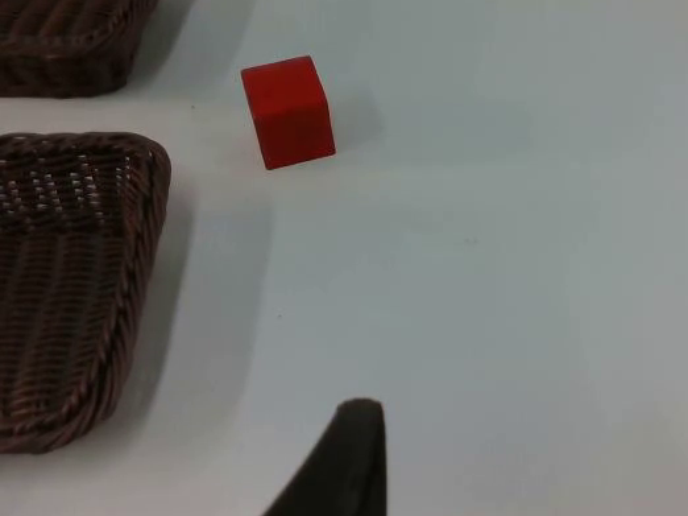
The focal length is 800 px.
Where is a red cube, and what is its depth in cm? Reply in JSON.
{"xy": [285, 95], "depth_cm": 51.6}
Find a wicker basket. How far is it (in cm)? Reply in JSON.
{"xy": [83, 197], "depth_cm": 48.6}
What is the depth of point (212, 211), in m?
0.521
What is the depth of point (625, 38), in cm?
61.8
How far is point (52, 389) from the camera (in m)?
0.425
